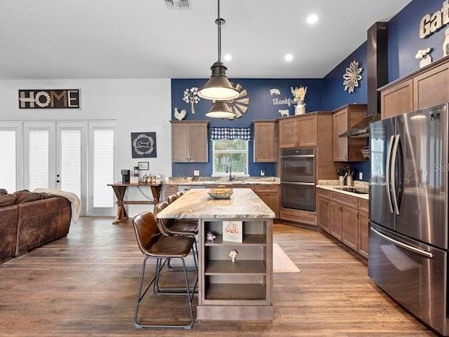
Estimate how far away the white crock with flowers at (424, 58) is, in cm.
289.8
